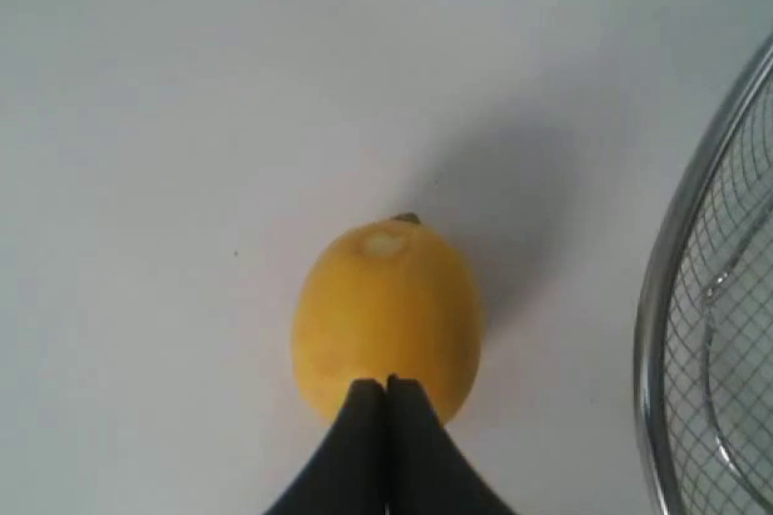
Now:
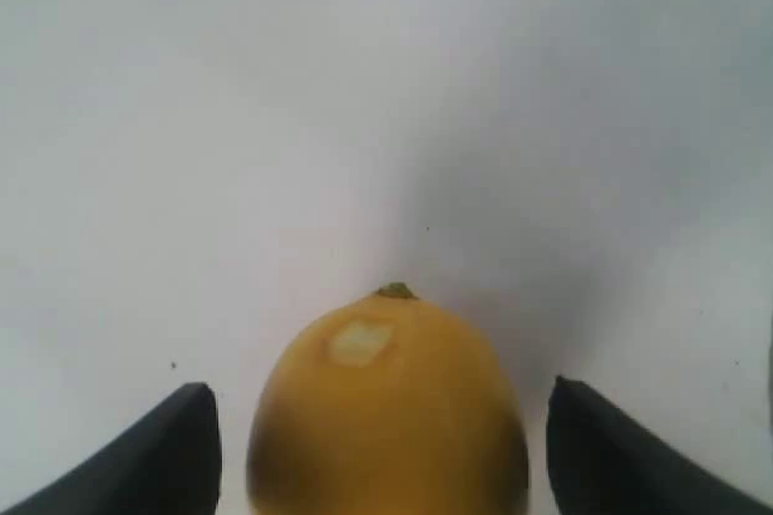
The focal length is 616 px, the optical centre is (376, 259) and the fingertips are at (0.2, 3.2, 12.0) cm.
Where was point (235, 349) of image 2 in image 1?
[272, 247]
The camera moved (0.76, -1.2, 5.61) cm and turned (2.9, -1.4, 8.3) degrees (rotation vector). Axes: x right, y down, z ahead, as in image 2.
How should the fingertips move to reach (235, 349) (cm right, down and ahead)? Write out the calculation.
Same point in image 1: (272, 247)
Lens distortion: small
With the camera's turn undone = (272, 247) rotated by (-2.9, 1.4, -8.3) degrees = (289, 292)
Shift in y = 292 - 349 = -57 px
Pixels from centre = 292 - 259 = 33 px
Depth = (focal length * move down - pixels from centre * move ahead) / shift = (616 * (-1.2) - 33 * 5.61) / (-57) = (-739.2 - 185.13) / (-57) = -924.33 / (-57) = 16.2 cm
Right of the camera = (x - centre x) * depth / focal length = (235 - 376) * 16.2 / 616 = -3.7 cm
Down from the camera = (y - centre y) * depth / focal length = (349 - 259) * 16.2 / 616 = 2.4 cm
From the fingertips = (right, down, depth) - fingertips = (-3.7, 2.4, 16.2) - (0.2, 3.2, 12.0) = (-3.9, -0.8, 4.2) cm
Between the fingers? no
